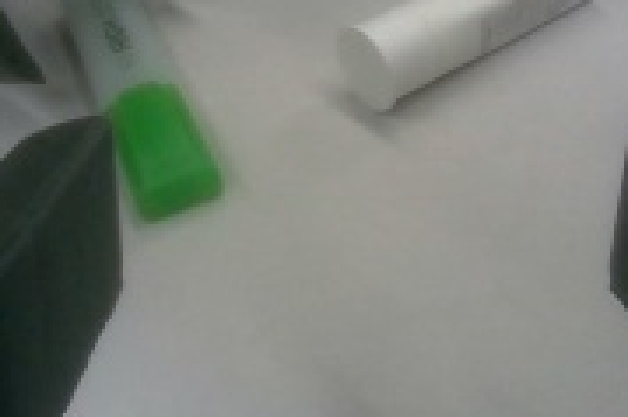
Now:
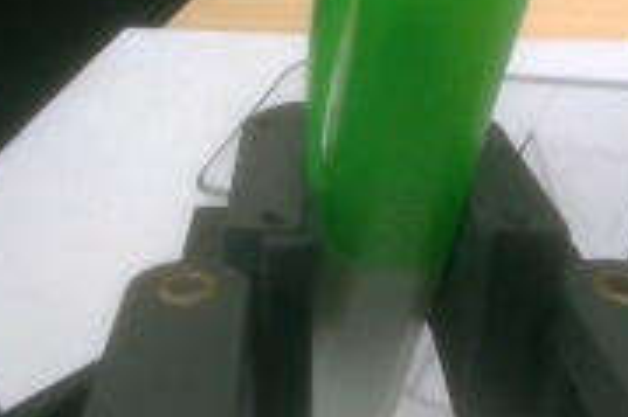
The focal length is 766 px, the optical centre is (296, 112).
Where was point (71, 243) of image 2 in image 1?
out of view
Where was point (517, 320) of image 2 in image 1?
on the gripper
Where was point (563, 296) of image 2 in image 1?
on the gripper
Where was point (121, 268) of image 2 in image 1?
out of view
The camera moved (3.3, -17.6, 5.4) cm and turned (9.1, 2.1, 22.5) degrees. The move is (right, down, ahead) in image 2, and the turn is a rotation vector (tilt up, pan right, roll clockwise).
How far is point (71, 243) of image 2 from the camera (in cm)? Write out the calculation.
Match in image 1: out of view, so can't triangulate
Depth by eye ~ 42.0 cm
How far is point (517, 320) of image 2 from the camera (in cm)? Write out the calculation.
Match in image 1: it moves with the camera, so can't triangulate
Depth by eye ~ 7.7 cm
